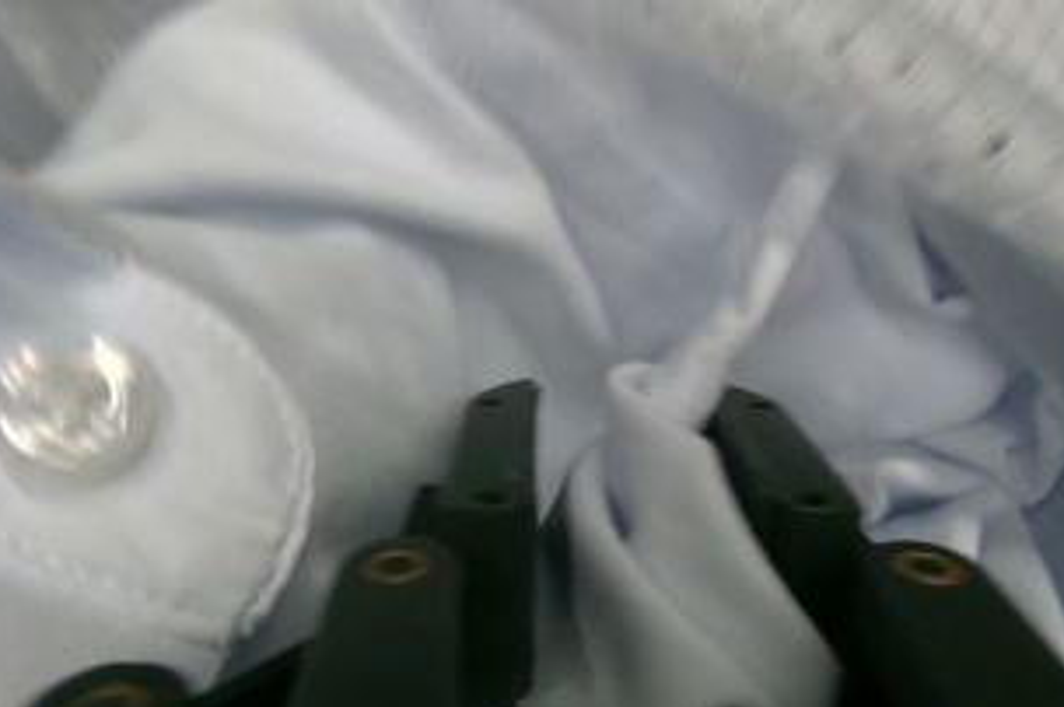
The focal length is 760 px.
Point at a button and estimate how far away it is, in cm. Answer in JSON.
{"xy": [71, 397], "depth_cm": 9.2}
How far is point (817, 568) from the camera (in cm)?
7.7
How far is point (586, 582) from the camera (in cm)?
8.1
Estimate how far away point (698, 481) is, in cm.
8.3
